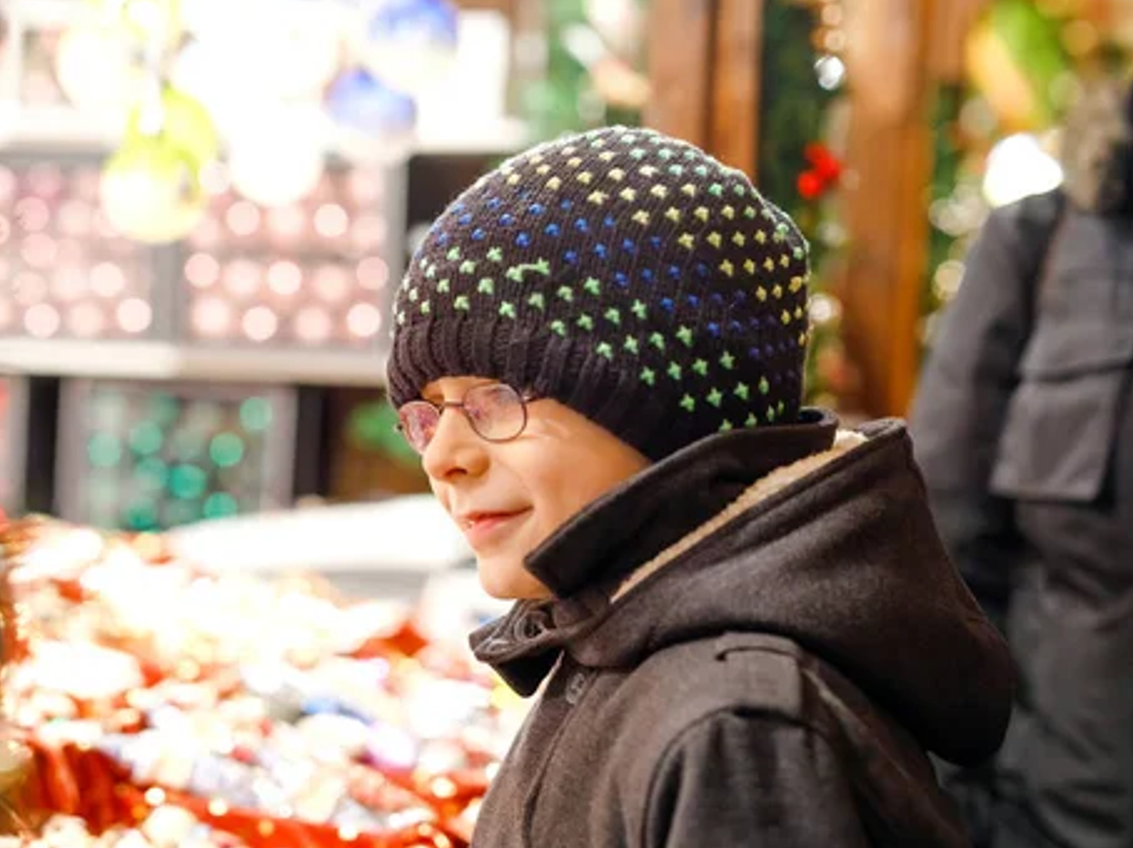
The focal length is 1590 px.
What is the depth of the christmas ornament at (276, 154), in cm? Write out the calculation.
Opposite edges: (275, 103), (275, 206)
Actual span ~ 17.9 cm
Span in the image = 206 - 103 = 103 px
Depth = focal length * actual span / span in the image = 1590 * 17.9 / 103 = 276.3 cm
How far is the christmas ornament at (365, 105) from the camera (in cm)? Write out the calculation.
Opposite edges: (325, 101), (416, 101)
Actual span ~ 15.5 cm
Span in the image = 416 - 325 = 91 px
Depth = focal length * actual span / span in the image = 1590 * 15.5 / 91 = 270.8 cm
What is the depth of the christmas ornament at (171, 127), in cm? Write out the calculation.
Opposite edges: (129, 118), (217, 158)
Actual span ~ 15.3 cm
Span in the image = sqrt((217 - 129)**2 + (158 - 118)**2) = 97 px
Depth = focal length * actual span / span in the image = 1590 * 15.3 / 97 = 250.8 cm
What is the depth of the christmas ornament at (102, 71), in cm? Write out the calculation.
Opposite edges: (97, 22), (97, 112)
Actual span ~ 14.0 cm
Span in the image = 112 - 22 = 90 px
Depth = focal length * actual span / span in the image = 1590 * 14.0 / 90 = 247.3 cm
